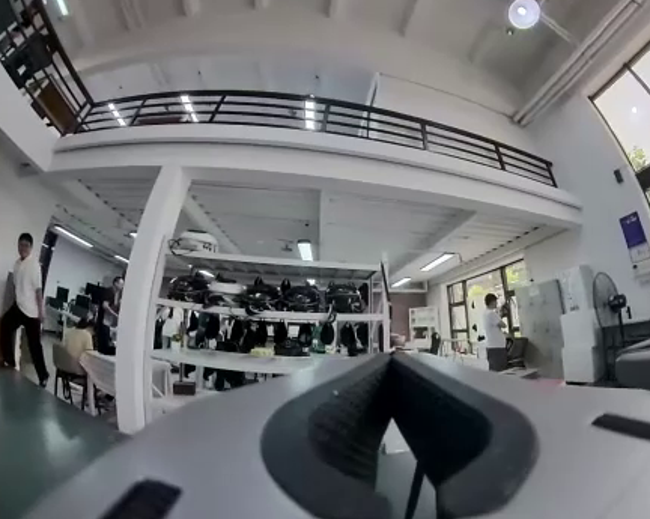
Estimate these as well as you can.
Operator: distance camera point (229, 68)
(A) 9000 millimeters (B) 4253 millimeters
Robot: B
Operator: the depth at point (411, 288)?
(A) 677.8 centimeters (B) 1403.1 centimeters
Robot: A
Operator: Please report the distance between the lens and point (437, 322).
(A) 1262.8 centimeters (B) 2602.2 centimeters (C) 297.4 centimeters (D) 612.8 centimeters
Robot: D
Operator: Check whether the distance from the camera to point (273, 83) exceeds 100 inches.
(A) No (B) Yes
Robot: B
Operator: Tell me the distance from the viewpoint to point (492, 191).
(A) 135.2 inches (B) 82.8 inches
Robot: B
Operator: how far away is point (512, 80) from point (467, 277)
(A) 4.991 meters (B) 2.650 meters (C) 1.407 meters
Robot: A
